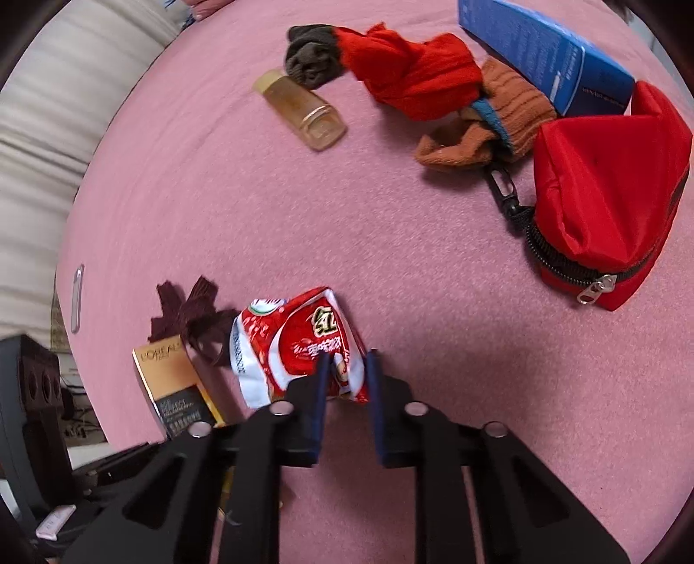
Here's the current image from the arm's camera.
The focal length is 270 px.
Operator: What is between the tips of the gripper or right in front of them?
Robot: a shiny red and white wrapper
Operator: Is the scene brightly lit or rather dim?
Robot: rather dim, with soft shadows
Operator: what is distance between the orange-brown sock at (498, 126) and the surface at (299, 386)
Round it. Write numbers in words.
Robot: fourteen centimetres
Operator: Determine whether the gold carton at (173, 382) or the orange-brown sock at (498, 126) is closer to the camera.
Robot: the orange-brown sock
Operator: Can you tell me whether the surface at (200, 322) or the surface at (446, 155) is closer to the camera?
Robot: the surface at (446, 155)
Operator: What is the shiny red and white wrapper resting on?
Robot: The wrapper is resting on the pink surface.
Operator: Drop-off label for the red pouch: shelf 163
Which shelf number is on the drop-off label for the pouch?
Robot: shelf 163
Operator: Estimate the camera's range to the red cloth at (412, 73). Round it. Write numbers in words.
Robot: nine centimetres
